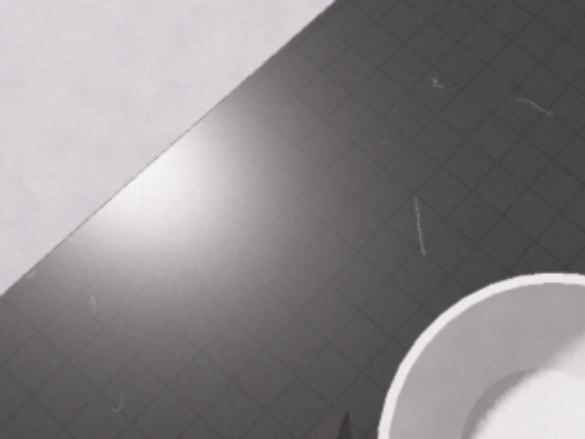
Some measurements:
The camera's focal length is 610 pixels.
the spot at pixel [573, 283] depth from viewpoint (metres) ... 0.18
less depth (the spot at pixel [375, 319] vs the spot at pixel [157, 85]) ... spot at pixel [375, 319]
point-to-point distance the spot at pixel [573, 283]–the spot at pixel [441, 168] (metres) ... 0.08
